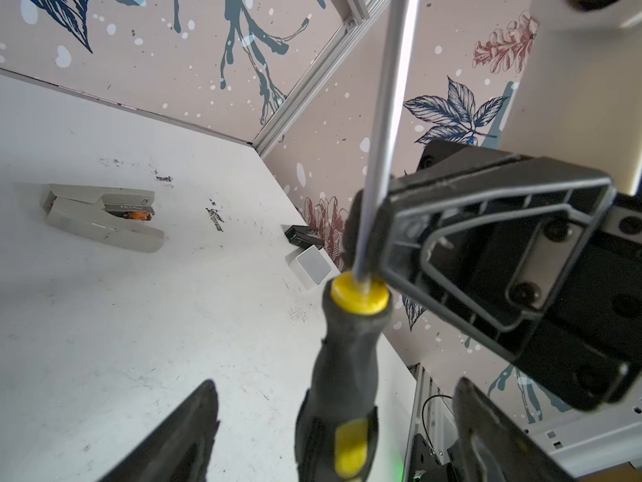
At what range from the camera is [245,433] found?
0.959 ft

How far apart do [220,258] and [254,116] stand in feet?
1.533

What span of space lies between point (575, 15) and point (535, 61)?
0.017 metres

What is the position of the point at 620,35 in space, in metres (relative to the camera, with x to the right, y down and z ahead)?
(0.099, -0.063, 0.082)

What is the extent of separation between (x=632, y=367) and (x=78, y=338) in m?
0.346

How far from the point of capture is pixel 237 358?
13.31 inches

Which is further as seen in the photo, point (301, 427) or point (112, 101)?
point (112, 101)

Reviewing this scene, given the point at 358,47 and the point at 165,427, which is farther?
the point at 358,47

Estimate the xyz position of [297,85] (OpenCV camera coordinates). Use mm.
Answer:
(-62, -399, 737)

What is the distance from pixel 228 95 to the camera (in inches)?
25.05

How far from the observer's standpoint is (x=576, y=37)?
9.1 cm

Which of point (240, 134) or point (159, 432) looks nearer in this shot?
point (159, 432)

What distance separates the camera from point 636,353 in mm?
75

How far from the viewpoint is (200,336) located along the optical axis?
0.323m

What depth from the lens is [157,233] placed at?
33.0 cm

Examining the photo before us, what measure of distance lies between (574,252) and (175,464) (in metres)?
0.127

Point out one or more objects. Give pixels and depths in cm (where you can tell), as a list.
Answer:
- screwdriver [347, 354]
- pale stapler [105, 216]: 29.6 cm

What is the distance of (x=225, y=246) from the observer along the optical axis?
44.5 cm
